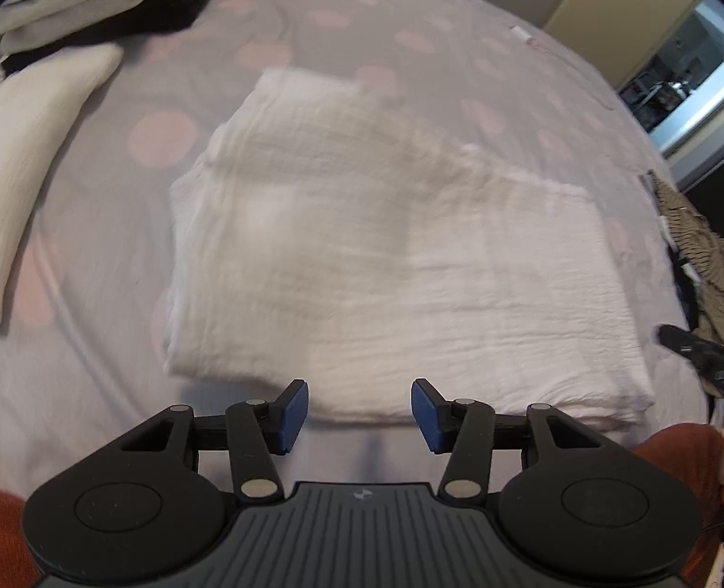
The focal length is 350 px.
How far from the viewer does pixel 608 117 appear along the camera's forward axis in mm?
657

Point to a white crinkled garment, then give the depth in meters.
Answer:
(360, 254), 0.238 meters

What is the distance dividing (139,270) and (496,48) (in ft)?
2.535

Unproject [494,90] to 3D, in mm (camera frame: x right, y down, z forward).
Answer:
(212, -329, 455)

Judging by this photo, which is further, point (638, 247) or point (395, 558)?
point (638, 247)

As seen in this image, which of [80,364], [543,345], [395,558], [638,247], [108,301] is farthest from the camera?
[638,247]

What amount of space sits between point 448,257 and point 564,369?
0.463 ft

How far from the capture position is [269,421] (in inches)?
3.77

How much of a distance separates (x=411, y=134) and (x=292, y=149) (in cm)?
9.9

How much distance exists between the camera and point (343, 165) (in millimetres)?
229

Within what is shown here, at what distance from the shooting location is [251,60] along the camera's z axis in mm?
318

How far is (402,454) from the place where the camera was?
0.219 meters

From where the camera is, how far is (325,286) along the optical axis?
0.222m

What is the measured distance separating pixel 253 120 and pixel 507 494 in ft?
0.767

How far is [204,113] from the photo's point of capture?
0.272 metres

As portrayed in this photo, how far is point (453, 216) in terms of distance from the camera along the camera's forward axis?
11.46 inches

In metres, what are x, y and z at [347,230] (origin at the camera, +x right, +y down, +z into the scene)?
(-0.010, -0.044, 0.234)

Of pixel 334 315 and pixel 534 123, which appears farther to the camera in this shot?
pixel 534 123
